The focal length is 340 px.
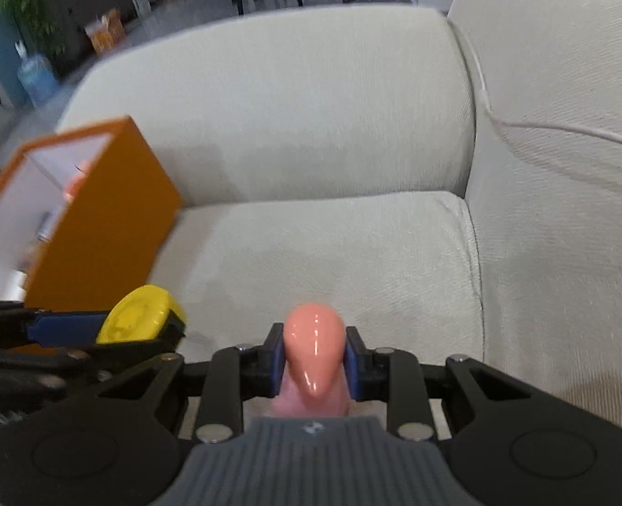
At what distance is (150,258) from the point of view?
287 mm

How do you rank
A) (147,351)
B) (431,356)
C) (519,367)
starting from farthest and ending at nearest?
(431,356) > (519,367) > (147,351)

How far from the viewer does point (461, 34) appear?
0.298 meters

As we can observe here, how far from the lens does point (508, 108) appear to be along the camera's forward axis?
0.210 m

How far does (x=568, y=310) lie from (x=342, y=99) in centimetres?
26.2

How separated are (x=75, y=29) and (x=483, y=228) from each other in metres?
3.243

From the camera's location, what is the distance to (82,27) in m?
1.934

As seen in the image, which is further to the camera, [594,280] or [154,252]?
[154,252]

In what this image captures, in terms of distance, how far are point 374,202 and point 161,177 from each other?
198mm

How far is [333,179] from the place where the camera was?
1.023ft

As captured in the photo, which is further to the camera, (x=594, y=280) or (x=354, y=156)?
(x=354, y=156)

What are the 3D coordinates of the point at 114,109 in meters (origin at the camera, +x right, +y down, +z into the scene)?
(-0.256, -0.186, 0.363)

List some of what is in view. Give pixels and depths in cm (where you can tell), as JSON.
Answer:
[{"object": "grey sofa seat", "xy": [344, 242], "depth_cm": 28.3}, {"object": "white cable", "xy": [550, 126]}, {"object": "armrest", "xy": [596, 172], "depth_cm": 12.3}, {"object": "pink pump bottle", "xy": [315, 347]}]

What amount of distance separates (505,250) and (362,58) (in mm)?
236

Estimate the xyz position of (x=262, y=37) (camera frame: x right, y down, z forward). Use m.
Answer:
(-0.059, -0.252, 0.342)

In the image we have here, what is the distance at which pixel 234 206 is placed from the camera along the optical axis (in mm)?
334

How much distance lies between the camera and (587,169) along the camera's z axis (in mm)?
130

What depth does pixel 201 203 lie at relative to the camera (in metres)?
0.344
